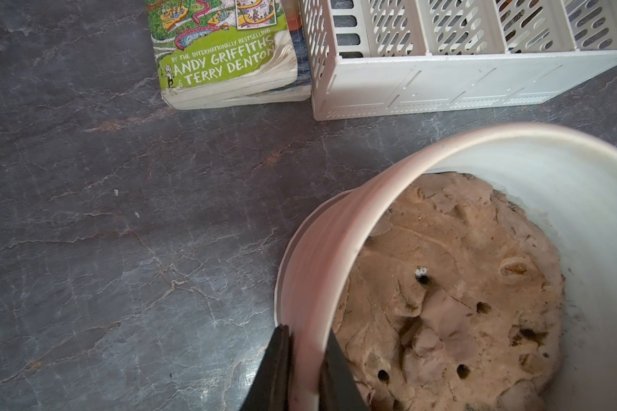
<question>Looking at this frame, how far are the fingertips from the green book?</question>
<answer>About 24.4 centimeters</answer>
